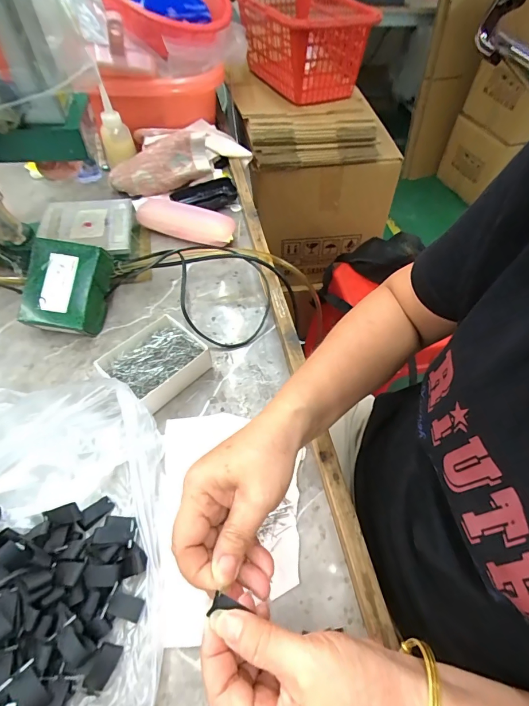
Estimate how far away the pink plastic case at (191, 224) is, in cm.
58.2
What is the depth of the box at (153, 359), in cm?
43.1
